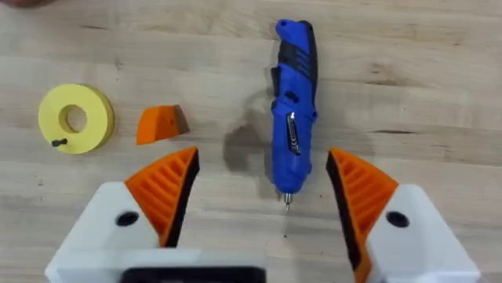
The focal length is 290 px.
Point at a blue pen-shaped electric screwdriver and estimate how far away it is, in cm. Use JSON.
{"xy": [293, 110], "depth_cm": 32.9}
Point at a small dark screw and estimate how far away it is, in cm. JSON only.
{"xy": [59, 142], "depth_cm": 35.3}
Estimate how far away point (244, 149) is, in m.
0.376
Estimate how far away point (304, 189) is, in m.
0.380
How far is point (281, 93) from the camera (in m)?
0.334
